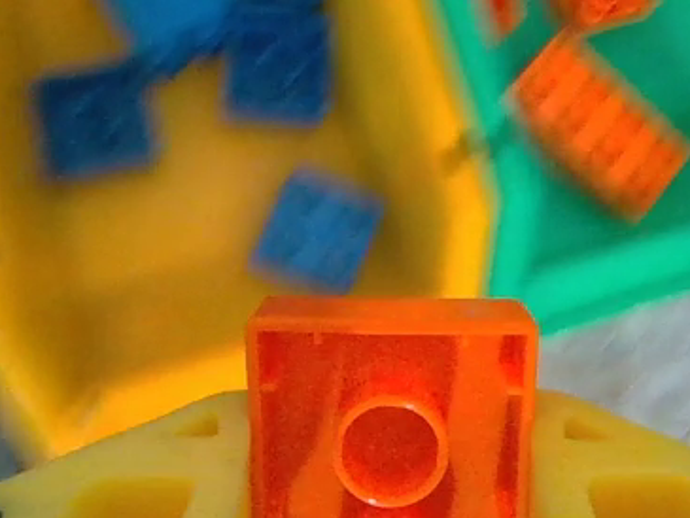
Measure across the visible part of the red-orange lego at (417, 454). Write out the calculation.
Actual size ≈ 2.8 cm
Edge pixels: (252, 454), (528, 454)
Size in pixels = 528 − 252 = 276 px
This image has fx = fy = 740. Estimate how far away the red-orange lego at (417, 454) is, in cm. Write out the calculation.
Depth = focal length × actual size ÷ size in pixels = 740 × 2.8 ÷ 276 = 7.5 cm
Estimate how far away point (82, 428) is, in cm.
18.3
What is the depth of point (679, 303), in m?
0.272
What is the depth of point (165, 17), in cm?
22.1
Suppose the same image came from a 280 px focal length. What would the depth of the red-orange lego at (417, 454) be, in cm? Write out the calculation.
Depth = focal length × actual size ÷ size in pixels = 280 × 2.8 ÷ 276 = 2.8 cm
